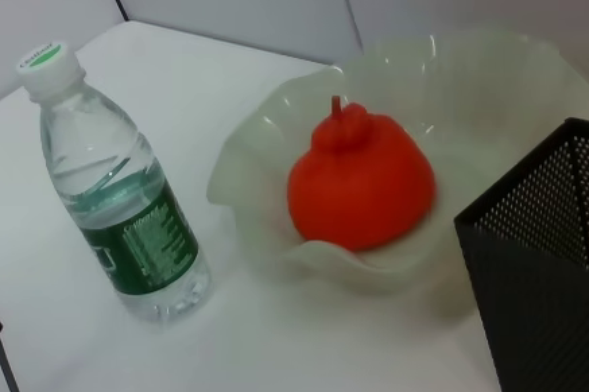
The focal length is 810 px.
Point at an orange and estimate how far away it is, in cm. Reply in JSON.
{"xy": [360, 182], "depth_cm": 45.3}
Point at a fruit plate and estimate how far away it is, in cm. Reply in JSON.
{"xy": [493, 70], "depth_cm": 49.4}
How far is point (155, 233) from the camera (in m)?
0.459
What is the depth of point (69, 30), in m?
0.928
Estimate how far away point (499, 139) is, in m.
0.494
